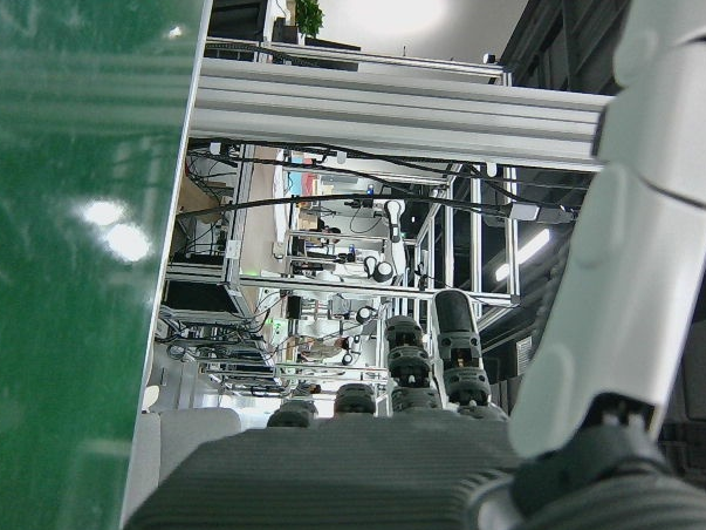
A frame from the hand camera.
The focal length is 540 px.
Taking depth into account, what's the distance between the spot at pixel (660, 196) and the spot at pixel (321, 476)?
[A] 10.2 cm [B] 27.2 cm [C] 16.7 cm [D] 6.2 cm
D
depth from camera for the spot at pixel (611, 276)
[A] 4.5 cm [B] 6.5 cm
B
So how far is the spot at pixel (321, 94) from the spot at pixel (590, 354)?
[A] 20.0 cm [B] 42.3 cm
B
Does the spot at pixel (580, 126) fall at a range of less than 100 cm from the camera?
[A] No [B] Yes
B
Is the spot at pixel (321, 94) less than 20 cm out from the lens?
[A] Yes [B] No
B
Let me know the depth of the spot at pixel (590, 354).
[A] 6.4 cm [B] 1.4 cm [C] 13.9 cm [D] 3.0 cm
A
